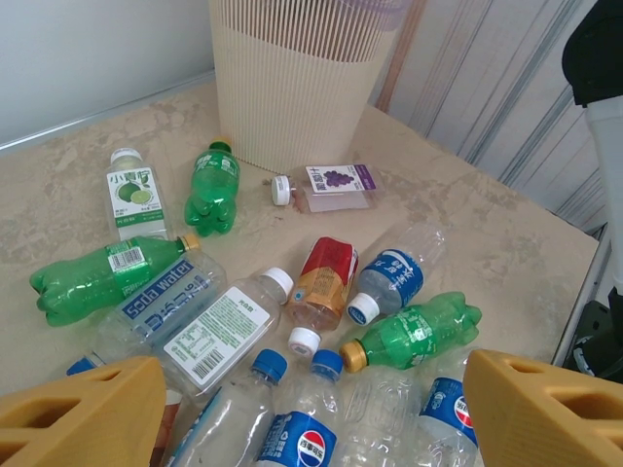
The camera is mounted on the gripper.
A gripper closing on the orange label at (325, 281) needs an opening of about 5.4 centimetres.
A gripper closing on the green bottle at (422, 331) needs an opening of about 5.1 centimetres.
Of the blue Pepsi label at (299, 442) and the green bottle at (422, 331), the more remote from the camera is the green bottle.
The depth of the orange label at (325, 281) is 40.3 centimetres.
